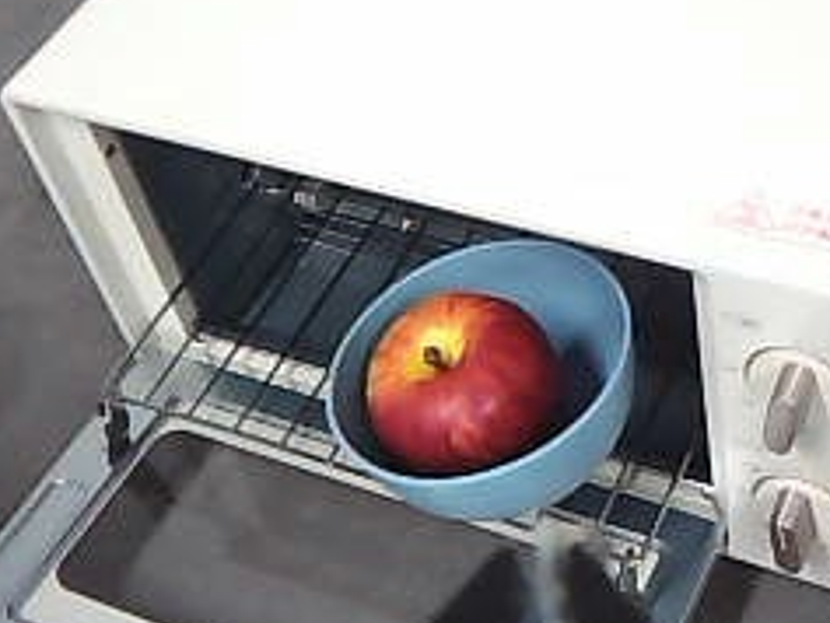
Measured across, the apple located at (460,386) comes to 69 millimetres.
